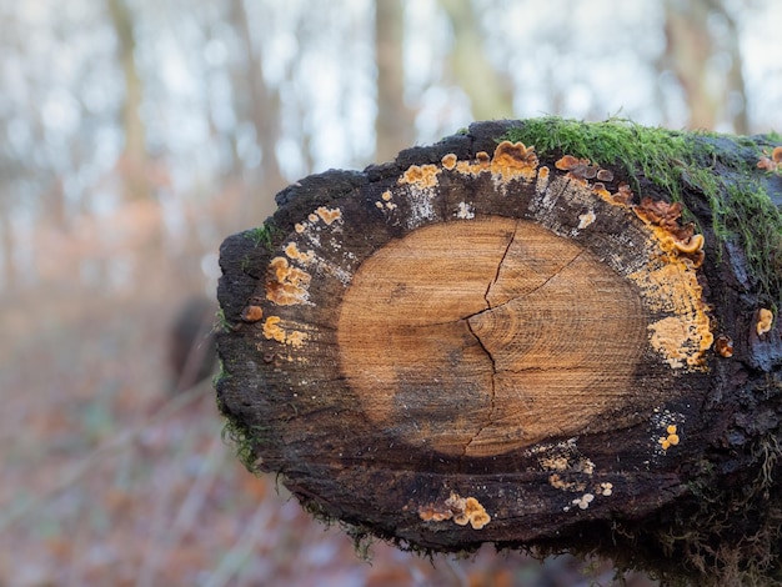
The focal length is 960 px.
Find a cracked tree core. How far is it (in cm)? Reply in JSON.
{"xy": [490, 337], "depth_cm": 59.4}
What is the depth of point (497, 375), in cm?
59.5
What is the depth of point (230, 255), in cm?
59.3
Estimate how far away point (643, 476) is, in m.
0.58
